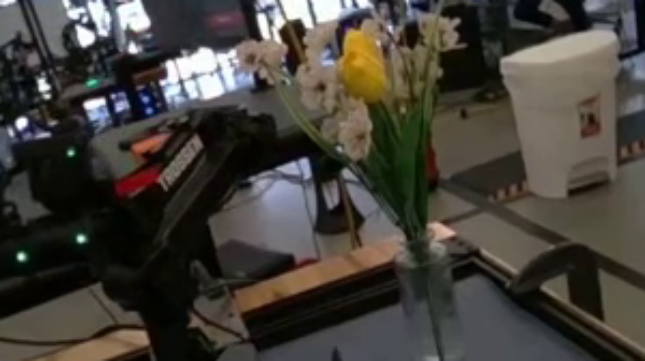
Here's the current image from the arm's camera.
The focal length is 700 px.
Taking its longest dimension, the white waste bin measures about 62 centimetres.
